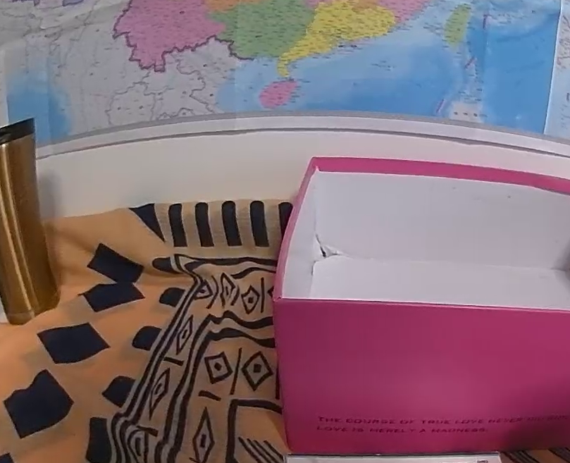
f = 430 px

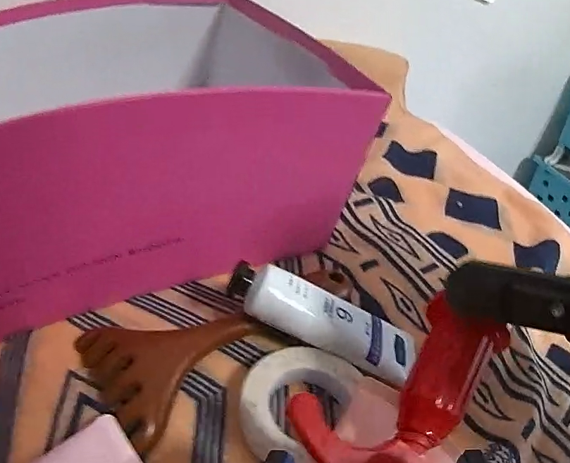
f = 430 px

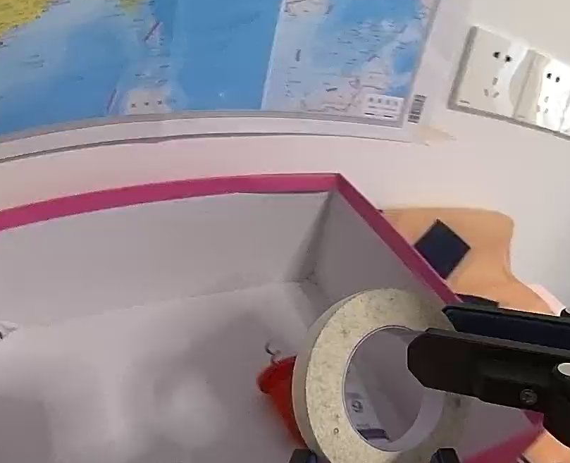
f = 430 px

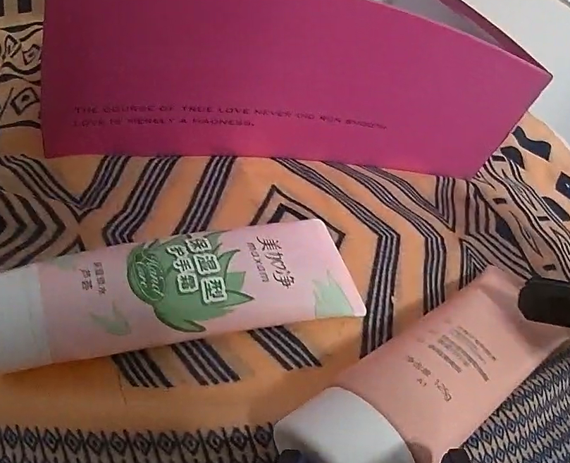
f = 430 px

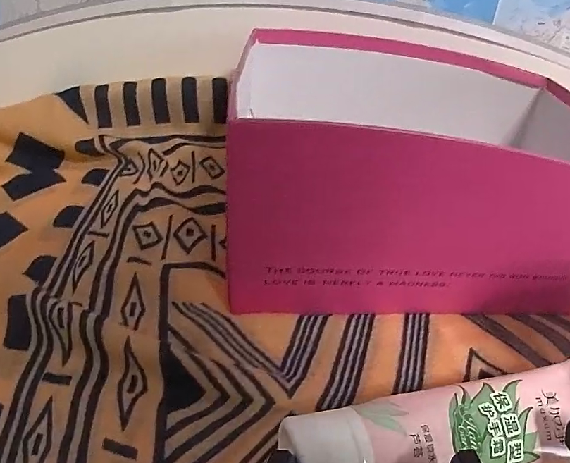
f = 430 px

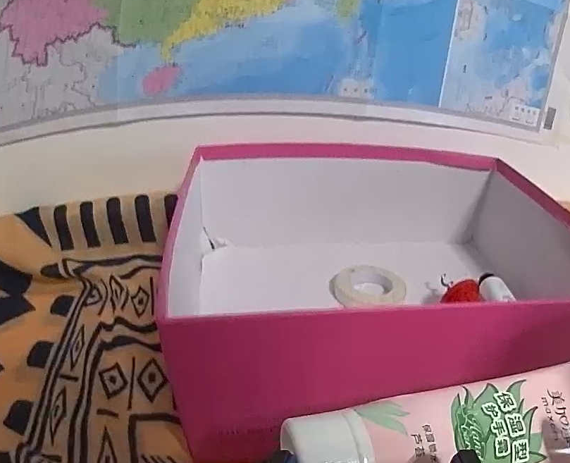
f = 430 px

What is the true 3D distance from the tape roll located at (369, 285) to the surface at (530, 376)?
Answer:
Around 226 mm
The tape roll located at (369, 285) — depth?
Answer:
Around 370 mm
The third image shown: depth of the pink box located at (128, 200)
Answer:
Around 283 mm
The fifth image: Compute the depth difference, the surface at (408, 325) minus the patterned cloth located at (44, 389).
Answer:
Around 44 mm
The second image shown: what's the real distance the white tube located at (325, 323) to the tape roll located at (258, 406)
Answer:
Around 47 mm
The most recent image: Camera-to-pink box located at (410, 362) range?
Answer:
Around 191 mm
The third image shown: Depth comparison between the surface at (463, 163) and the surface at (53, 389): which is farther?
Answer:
The surface at (463, 163)
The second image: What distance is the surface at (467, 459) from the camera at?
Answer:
Around 88 mm
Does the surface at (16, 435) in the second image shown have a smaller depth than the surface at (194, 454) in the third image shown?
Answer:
Yes
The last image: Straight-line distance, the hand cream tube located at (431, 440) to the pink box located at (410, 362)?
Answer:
Around 77 mm
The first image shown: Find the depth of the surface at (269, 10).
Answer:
Around 397 mm
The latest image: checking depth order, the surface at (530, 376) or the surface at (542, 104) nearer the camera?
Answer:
The surface at (530, 376)
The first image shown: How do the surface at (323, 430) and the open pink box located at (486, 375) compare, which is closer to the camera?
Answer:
The open pink box located at (486, 375)
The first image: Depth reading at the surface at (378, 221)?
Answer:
Around 410 mm
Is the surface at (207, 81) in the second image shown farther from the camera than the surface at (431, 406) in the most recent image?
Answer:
Yes
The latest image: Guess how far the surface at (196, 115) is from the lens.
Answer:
Around 408 mm
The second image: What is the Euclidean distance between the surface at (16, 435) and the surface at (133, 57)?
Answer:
Around 312 mm
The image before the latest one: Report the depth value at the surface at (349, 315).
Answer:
Around 224 mm
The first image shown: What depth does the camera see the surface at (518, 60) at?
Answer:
Around 372 mm
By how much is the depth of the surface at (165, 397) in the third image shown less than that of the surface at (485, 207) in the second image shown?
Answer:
95 mm
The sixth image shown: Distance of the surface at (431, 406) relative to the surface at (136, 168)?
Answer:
Around 377 mm
